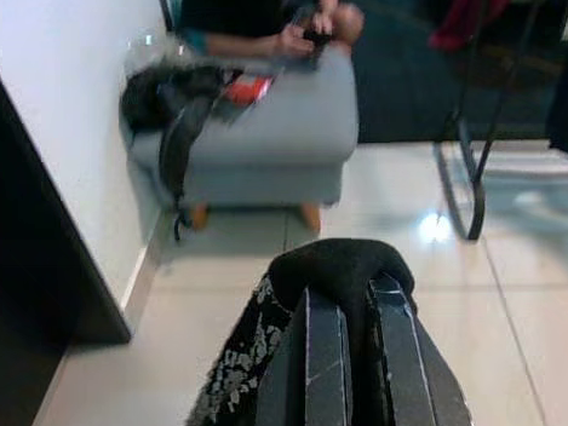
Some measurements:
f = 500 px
Checking: how far is the spot at pixel (103, 228) from my camera right now? Give it in mm.

1053 mm

Tell me how much more distant the spot at pixel (182, 183) is than the spot at pixel (396, 291). Give it in mm.

1065 mm

What's the z-distance of the spot at pixel (137, 134) from the camera? Give it in mm.

1182 mm

Please tell me the depth of the spot at pixel (142, 321) as seen from the camera. Give it in mm.

1184 mm

